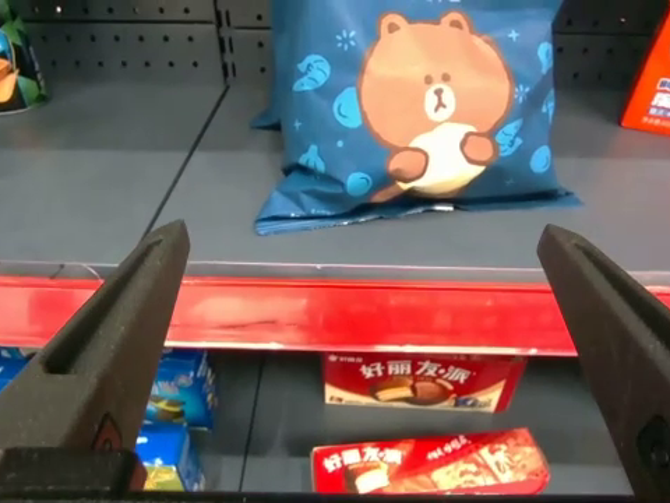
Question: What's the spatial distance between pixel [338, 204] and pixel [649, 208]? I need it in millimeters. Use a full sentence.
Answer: Between pixel [338, 204] and pixel [649, 208], the distance is 214 millimeters.

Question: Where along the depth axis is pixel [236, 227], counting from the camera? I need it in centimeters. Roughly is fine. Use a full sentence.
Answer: Pixel [236, 227] appears at a camera distance of 30 centimeters.

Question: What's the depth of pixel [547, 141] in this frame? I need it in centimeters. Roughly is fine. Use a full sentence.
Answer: The range from the camera to pixel [547, 141] is 28 centimeters.

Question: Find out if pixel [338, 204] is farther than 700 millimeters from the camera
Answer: no

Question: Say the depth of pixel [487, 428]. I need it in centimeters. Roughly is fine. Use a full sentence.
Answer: From the viewpoint of this photo, pixel [487, 428] is 62 centimeters away.

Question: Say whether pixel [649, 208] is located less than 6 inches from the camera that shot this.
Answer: no

